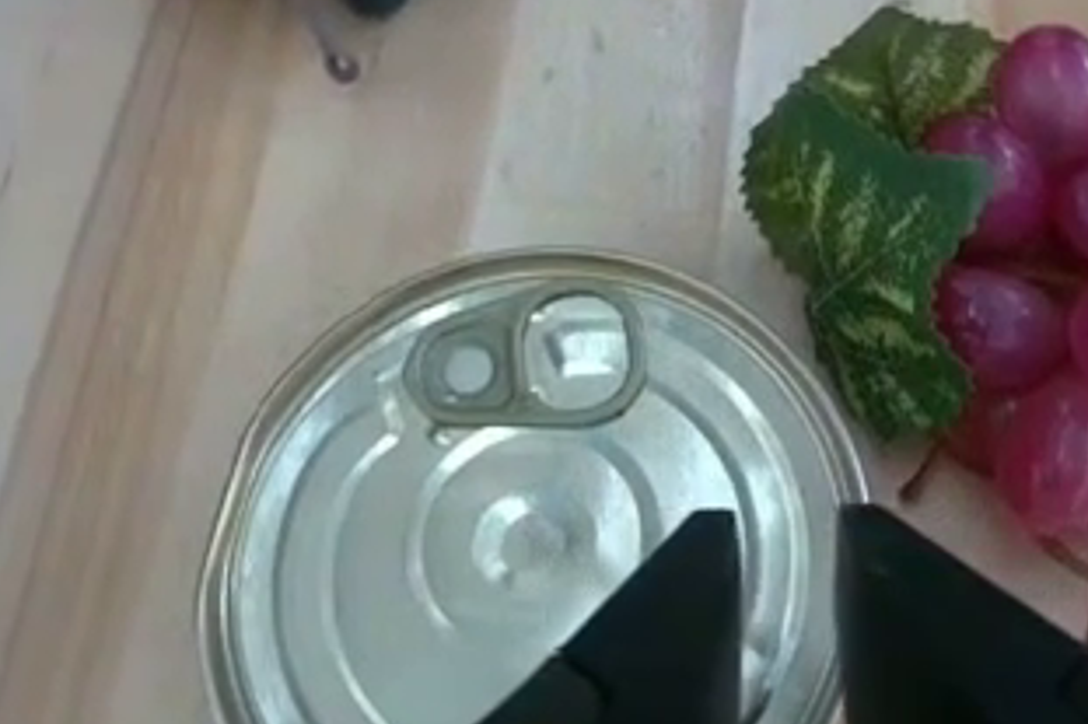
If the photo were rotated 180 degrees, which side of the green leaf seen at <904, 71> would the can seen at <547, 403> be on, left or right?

right

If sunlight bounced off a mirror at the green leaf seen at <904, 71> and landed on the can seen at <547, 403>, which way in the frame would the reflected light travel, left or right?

left

